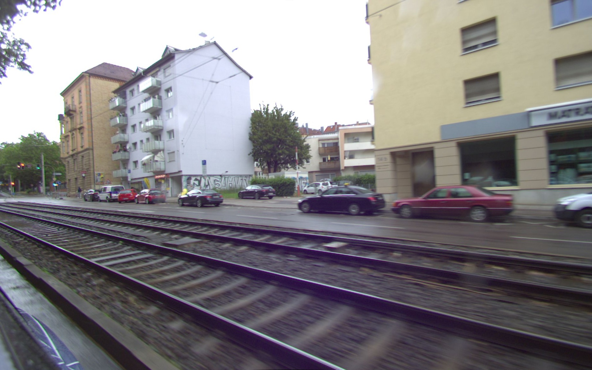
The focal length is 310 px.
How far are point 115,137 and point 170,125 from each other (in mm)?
15033

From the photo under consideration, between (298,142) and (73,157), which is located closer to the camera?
(298,142)

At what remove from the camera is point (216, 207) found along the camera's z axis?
20.1m

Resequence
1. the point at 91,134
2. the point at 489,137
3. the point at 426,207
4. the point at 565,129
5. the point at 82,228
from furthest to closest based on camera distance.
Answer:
the point at 91,134, the point at 489,137, the point at 565,129, the point at 426,207, the point at 82,228

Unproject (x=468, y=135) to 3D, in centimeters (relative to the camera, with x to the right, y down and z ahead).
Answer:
(937, -250, 1631)

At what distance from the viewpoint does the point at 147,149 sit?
4071cm

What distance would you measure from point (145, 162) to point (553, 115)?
4255 cm

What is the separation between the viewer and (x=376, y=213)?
14.9m

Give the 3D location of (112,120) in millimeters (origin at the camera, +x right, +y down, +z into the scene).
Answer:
(-30767, -10542, 52811)

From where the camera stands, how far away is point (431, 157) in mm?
21091

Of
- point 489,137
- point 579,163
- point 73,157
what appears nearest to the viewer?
point 489,137

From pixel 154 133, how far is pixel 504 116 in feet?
131

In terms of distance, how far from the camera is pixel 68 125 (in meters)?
58.8

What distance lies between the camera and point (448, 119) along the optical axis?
17.0 meters

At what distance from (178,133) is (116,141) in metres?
17.2

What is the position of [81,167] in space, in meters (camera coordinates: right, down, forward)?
(-35.82, -2.70, 52.48)

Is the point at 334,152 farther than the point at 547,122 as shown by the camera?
Yes

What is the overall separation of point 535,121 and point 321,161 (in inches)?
1715

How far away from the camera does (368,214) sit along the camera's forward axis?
47.2 feet

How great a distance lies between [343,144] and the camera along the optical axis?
2055 inches

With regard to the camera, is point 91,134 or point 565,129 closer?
point 565,129

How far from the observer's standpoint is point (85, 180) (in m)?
50.9

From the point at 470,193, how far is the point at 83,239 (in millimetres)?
13397
